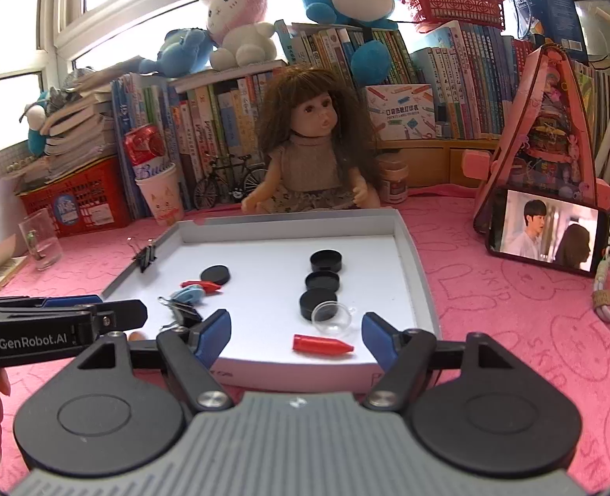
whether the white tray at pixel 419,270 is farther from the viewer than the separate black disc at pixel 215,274 No
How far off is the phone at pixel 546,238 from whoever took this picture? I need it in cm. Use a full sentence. The range from the camera to the phone at pixel 546,238 is 24.9 centimeters.
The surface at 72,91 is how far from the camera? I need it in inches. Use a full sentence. Along the camera's viewing axis, the surface at 72,91 is 17.9 inches out.
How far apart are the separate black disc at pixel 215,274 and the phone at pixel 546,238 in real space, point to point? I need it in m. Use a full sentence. distance from the separate black disc at pixel 215,274 to the phone at pixel 546,238 is roughly 0.379 meters
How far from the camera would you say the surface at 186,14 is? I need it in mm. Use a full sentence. Looking through the camera, the surface at 186,14 is about 525 millimeters away.
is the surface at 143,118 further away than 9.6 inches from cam Yes
